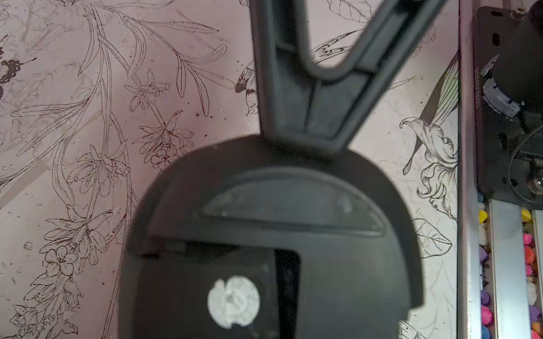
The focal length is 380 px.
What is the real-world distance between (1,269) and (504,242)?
347 mm

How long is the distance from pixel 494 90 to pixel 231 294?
0.336 metres

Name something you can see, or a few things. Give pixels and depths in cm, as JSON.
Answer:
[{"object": "black wireless mouse", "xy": [261, 325], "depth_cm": 7.0}]

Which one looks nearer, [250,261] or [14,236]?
[250,261]

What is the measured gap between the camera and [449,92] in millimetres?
354

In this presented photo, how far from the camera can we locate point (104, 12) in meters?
0.387

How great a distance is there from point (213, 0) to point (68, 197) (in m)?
0.239

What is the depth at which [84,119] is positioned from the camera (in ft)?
1.026

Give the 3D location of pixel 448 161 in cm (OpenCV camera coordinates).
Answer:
(14.0, -0.4, 31.2)

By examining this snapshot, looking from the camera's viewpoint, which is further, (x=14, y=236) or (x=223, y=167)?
(x=14, y=236)

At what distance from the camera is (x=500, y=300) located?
251 mm

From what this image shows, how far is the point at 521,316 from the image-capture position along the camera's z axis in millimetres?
246

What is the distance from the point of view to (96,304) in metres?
0.232

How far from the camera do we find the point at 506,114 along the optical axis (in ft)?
1.078

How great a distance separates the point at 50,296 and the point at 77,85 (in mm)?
177

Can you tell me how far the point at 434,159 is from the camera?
0.312 meters

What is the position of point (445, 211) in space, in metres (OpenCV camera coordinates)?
(0.128, 0.030, 0.287)

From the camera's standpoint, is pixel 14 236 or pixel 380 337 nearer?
pixel 380 337
